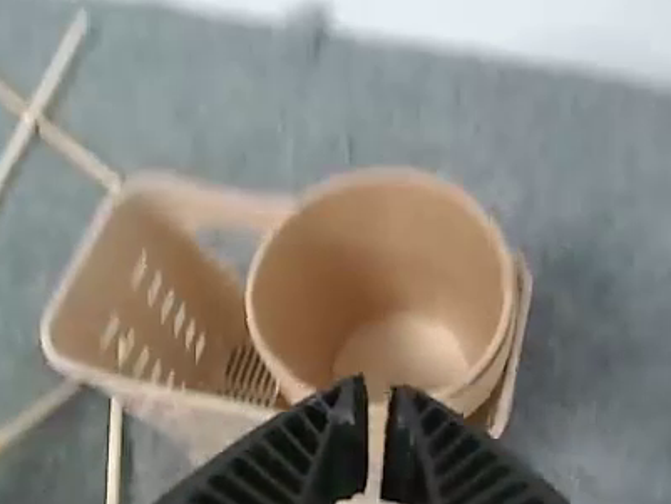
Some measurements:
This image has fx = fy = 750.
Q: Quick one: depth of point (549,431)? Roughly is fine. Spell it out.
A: Thirty-seven centimetres
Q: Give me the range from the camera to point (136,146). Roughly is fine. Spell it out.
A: Fifty centimetres
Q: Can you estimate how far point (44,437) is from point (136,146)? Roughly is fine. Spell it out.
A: Nineteen centimetres
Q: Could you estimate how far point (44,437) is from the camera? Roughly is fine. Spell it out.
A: Forty-one centimetres
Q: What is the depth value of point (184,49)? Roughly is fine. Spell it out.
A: Fifty-three centimetres
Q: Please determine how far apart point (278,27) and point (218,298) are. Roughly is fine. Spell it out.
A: Twenty-three centimetres
